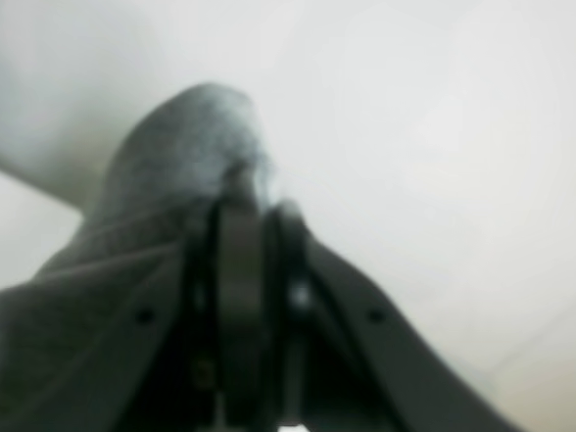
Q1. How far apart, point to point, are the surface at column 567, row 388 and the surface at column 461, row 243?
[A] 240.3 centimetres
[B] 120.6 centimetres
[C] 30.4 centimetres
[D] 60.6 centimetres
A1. [C] 30.4 centimetres

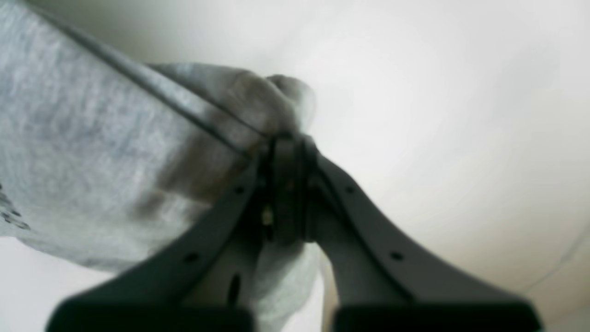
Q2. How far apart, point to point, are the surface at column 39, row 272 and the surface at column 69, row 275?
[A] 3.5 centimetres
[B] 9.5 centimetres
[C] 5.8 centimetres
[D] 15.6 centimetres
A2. [A] 3.5 centimetres

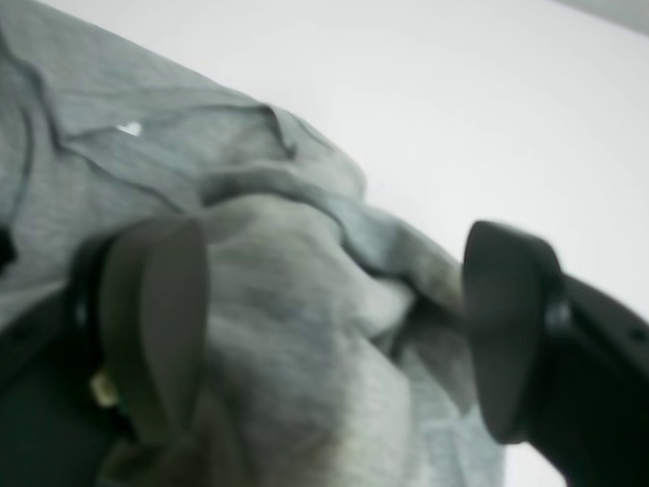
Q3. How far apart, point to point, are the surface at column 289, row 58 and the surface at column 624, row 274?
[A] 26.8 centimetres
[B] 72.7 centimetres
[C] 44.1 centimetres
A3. [A] 26.8 centimetres

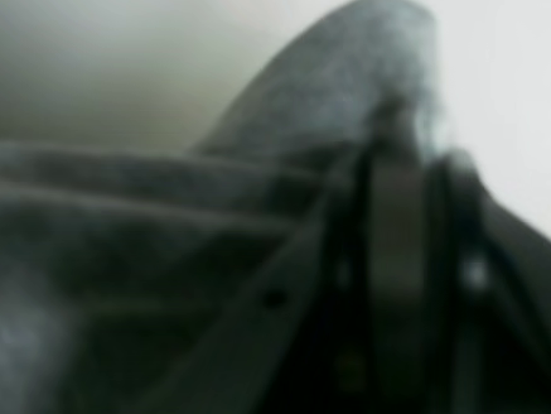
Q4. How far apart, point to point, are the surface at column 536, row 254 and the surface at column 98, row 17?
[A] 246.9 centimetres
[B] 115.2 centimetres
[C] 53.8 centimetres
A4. [C] 53.8 centimetres

